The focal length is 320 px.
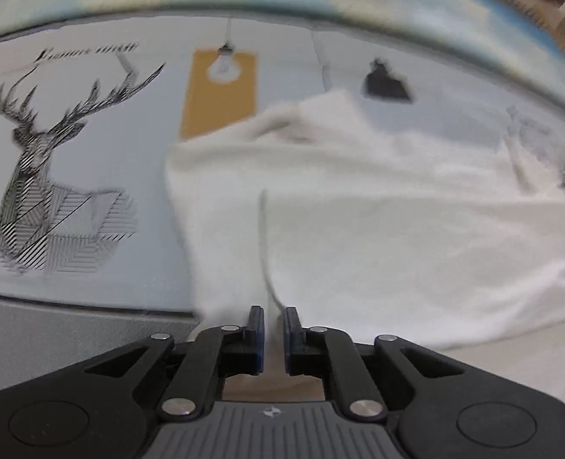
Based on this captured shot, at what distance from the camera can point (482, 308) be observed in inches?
8.36

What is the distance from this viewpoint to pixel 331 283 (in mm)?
193

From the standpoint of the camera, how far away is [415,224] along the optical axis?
22.5cm

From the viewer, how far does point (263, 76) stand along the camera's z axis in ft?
0.898

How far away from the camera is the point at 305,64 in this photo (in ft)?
0.962

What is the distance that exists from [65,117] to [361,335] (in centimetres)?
28.5

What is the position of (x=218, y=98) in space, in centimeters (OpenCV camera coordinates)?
(-5.4, -11.2, 25.2)

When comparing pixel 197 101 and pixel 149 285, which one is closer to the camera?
pixel 149 285

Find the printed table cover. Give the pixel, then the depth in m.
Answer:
(69,122), 0.216 m

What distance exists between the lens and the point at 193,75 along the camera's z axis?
258 millimetres

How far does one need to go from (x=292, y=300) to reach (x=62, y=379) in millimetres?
135

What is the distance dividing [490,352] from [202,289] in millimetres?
233

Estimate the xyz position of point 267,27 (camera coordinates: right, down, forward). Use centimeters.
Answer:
(-1.5, -22.8, 30.9)

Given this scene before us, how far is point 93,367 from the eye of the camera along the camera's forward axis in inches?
2.73

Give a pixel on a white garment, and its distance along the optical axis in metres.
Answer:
[391,216], 0.221 metres

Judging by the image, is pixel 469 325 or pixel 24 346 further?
pixel 469 325

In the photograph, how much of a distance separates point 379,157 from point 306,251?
9.7 cm

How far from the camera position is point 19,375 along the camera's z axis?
0.460ft

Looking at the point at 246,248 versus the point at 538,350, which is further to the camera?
the point at 538,350
